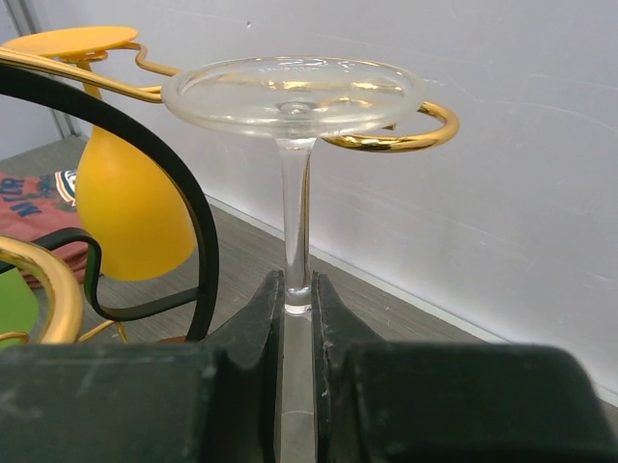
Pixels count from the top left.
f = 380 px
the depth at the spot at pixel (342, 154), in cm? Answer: 39.3
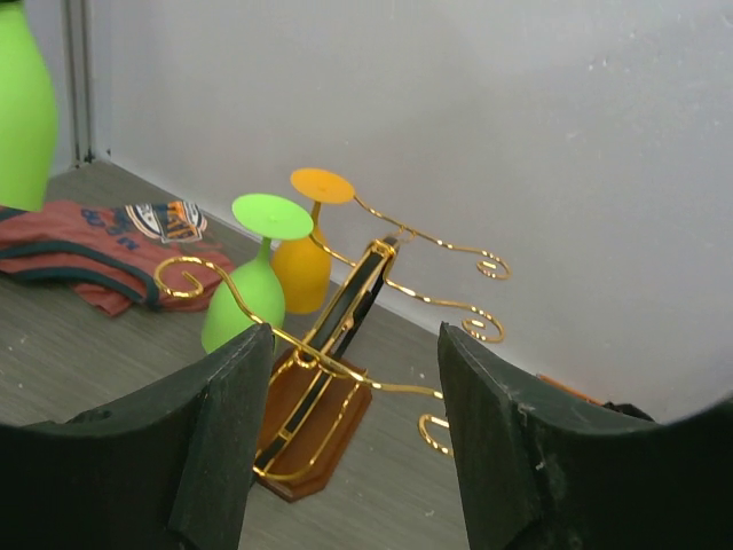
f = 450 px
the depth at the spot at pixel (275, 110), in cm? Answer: 70.4
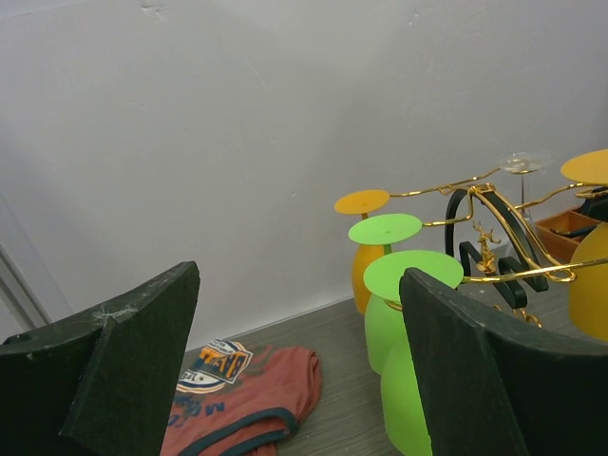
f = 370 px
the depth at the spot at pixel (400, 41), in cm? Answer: 60.3
